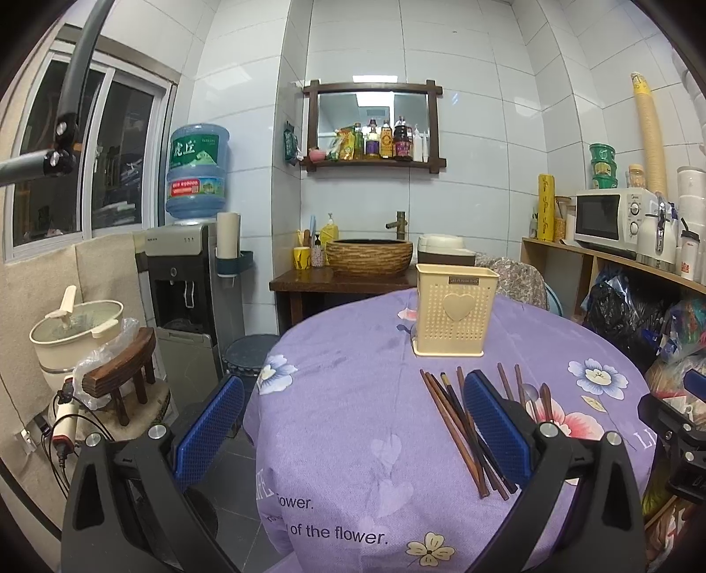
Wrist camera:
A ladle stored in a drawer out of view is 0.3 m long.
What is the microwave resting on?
The microwave is on a wooden shelf.
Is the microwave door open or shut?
Shut
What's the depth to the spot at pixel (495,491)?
approx. 7.3 inches
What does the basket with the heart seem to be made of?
Cream-colored plastic
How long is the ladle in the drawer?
The ladle in the drawer is 0.3 m long.
